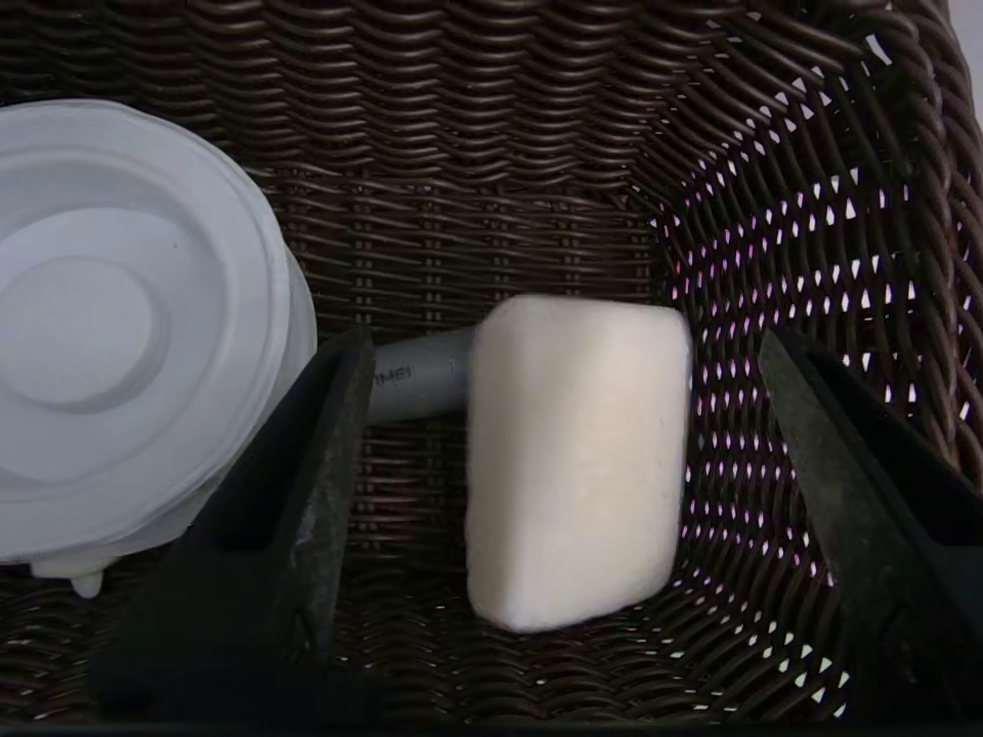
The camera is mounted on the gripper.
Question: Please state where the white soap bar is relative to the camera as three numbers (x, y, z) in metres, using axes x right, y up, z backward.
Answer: (0.018, -0.024, -0.170)

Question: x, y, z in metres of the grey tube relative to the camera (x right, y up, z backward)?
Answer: (-0.027, -0.003, -0.197)

